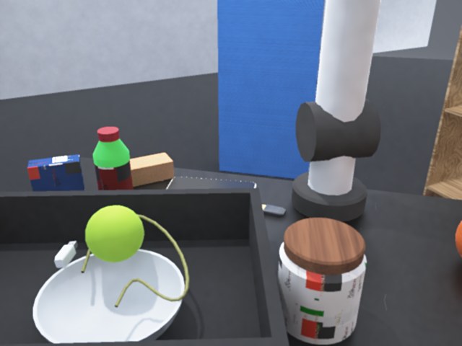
Which has the larger depth value, pixel (318, 10) or the bowl @ (97, 293)?
A: pixel (318, 10)
B: the bowl @ (97, 293)

A

Please report the distance between the lens and the jar @ (321, 280).
A: 155 cm
B: 78 cm
C: 19 cm
D: 39 cm

D

Estimate the distance from the camera to the plug @ (273, 210).
A: 64 cm
B: 123 cm

A

Find the distance between pixel (34, 281) and the camera.
A: 107 cm
B: 51 cm

B

I want to know how far pixel (175, 333) is from the camera.
A: 68 cm
B: 107 cm
C: 44 cm
D: 167 cm

C

Depth estimate for pixel (363, 328), please.
A: 45 cm
B: 24 cm

A

Give me the depth of pixel (287, 74).
A: 186 cm
B: 394 cm

A

